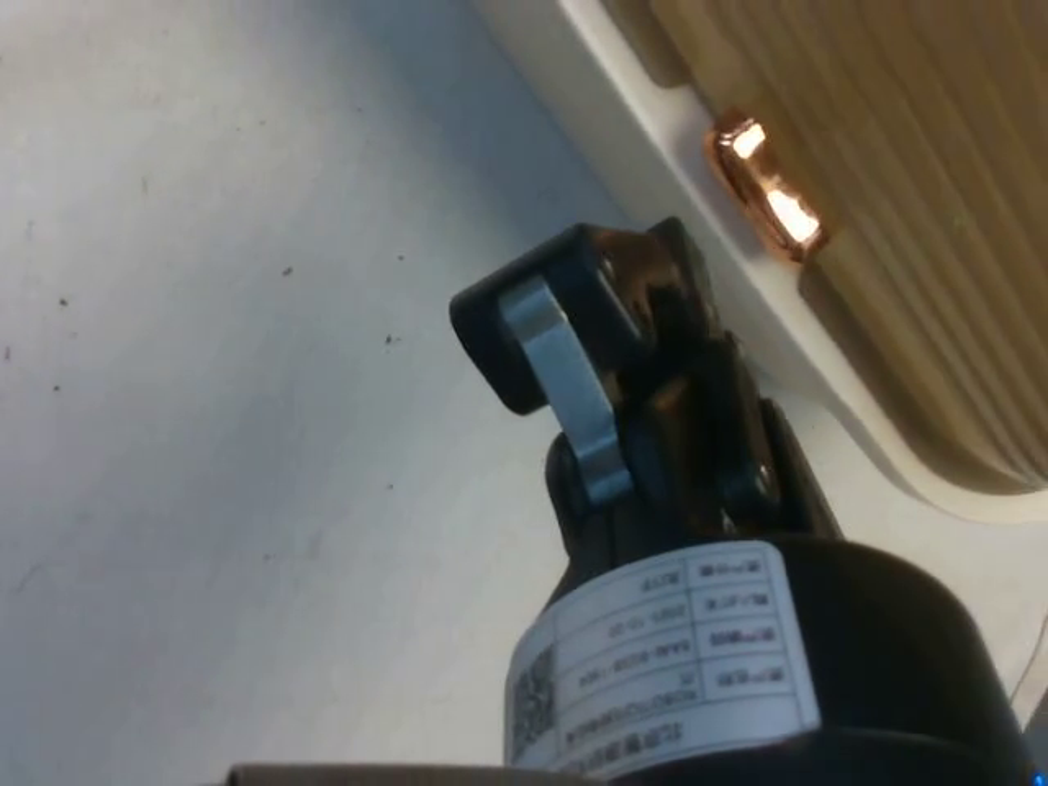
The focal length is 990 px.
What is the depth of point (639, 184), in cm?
31.0
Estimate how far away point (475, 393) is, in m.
0.392
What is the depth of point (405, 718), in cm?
42.3
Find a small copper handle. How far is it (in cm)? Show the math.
Pixel: (762, 187)
Edge pixels: (720, 118), (809, 252)
Size in pixels = √((809 - 720)² + (252 - 118)²) = 161 px
Physical size ≈ 4.1 cm
Distance = focal length × physical size / size in pixels = 990 × 4.1 / 161 = 25.2 cm
